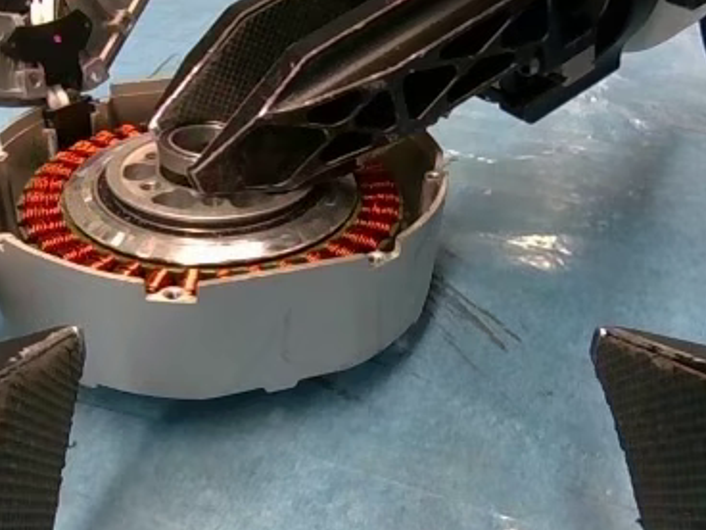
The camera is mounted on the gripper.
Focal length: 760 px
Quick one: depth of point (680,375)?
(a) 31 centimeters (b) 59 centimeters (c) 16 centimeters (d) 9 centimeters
d
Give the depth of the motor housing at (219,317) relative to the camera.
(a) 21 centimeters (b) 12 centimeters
b
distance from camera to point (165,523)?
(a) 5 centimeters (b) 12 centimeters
b
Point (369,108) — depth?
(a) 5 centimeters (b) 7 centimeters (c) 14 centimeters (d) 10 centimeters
c
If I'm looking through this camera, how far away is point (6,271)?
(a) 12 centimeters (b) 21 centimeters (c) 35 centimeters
a
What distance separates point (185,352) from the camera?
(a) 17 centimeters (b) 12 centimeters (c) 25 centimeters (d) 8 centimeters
b
